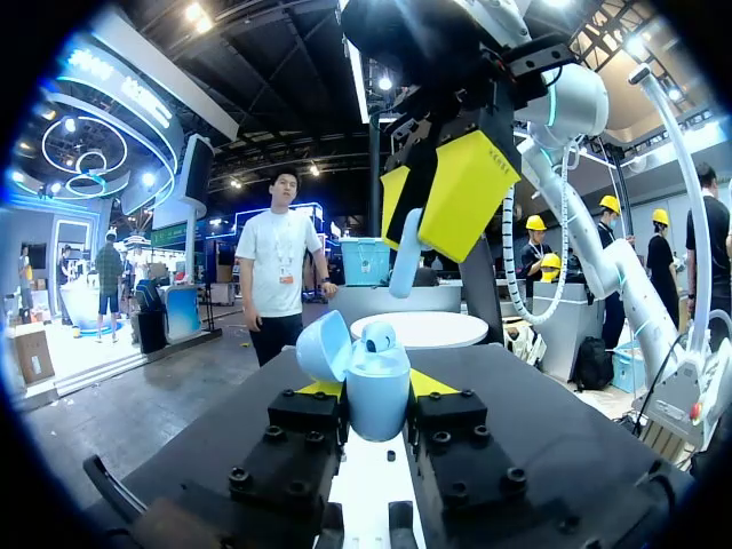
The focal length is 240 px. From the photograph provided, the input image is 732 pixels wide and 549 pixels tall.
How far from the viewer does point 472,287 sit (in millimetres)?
1251

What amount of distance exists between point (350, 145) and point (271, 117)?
77.85 inches

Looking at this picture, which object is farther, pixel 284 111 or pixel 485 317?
pixel 284 111

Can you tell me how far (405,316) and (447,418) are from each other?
1.247 m

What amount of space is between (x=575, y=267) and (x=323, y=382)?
7.798ft

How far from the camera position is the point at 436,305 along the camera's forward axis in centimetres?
142.0

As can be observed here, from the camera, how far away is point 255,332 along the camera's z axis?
1139mm

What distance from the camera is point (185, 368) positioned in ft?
5.594

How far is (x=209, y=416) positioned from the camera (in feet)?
0.918

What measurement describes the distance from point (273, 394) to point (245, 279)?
863 mm

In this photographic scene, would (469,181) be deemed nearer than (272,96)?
Yes

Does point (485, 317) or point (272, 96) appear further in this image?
point (272, 96)

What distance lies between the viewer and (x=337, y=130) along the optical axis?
4703 millimetres

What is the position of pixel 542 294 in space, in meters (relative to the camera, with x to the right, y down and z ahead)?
(1.463, 0.128, 1.762)

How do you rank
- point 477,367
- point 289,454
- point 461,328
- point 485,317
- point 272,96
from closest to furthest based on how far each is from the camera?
point 289,454
point 477,367
point 461,328
point 485,317
point 272,96

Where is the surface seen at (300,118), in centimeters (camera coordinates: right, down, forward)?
(-159.9, -337.4, 401.9)

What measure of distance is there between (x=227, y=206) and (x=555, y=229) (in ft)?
27.463

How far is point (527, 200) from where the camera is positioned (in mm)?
4609

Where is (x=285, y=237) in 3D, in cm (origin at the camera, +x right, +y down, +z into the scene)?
(-47.3, -22.1, 117.1)

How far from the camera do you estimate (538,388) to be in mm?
365

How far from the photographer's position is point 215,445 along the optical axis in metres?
0.216

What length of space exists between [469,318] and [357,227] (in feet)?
16.568

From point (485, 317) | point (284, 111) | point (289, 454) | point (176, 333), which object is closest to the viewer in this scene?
point (289, 454)
